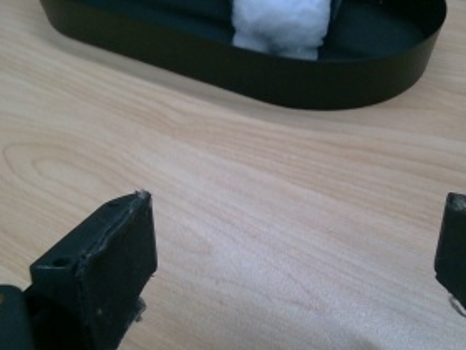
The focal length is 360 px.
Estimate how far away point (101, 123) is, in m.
0.192
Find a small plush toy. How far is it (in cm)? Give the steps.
Pixel: (281, 27)
Edge pixels: (236, 29), (325, 29)
Size in pixels = 325 - 236 = 89 px
True size ≈ 5.1 cm
Depth = focal length × true size / size in pixels = 360 × 5.1 / 89 = 20.6 cm
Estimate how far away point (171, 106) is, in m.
0.200
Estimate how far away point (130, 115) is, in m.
0.196
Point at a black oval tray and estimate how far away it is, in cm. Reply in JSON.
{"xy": [173, 34], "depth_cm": 19.9}
